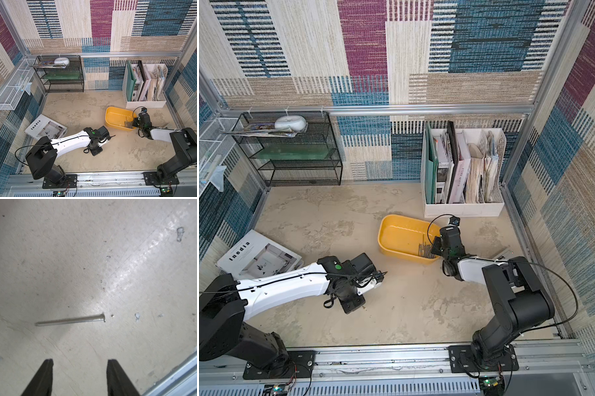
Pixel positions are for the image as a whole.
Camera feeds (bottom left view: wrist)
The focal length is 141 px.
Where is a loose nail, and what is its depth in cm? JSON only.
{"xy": [69, 320], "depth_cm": 14.5}
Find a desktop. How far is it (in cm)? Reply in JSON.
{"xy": [83, 240], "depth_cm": 12.1}
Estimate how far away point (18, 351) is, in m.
0.158
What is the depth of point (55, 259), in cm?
12.6
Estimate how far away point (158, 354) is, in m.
0.158
